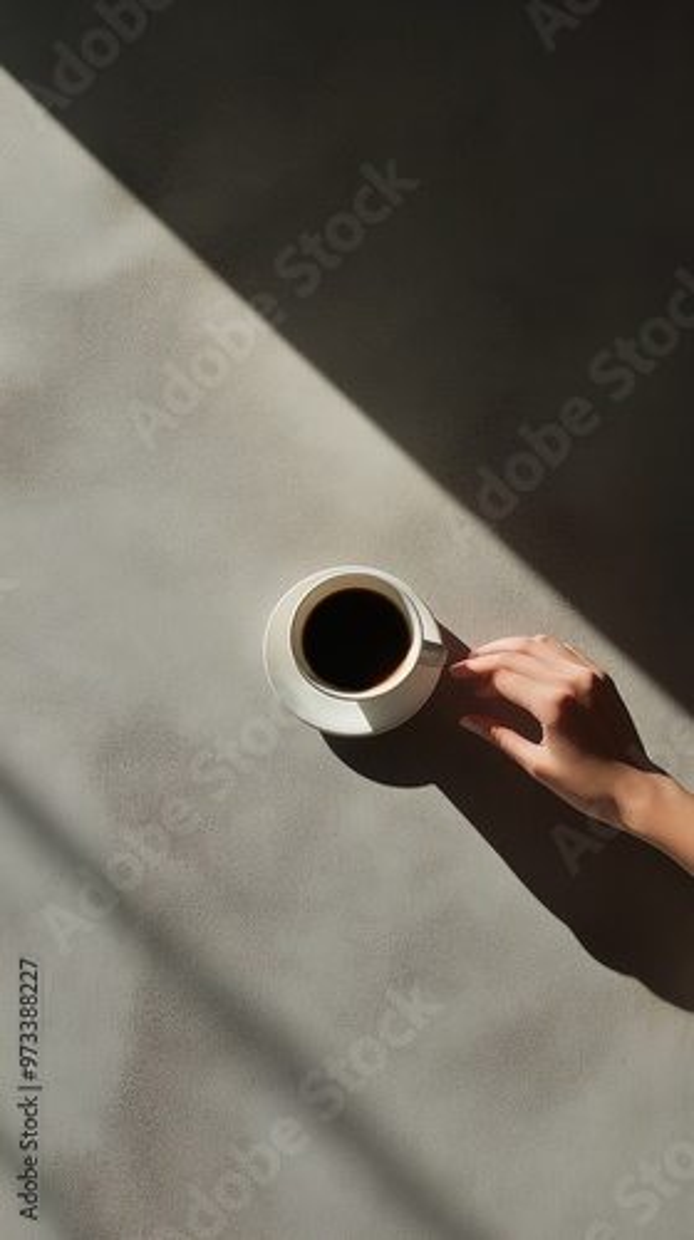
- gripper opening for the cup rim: 0.09 m
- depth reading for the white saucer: 1.45 m
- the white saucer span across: 0.12 m
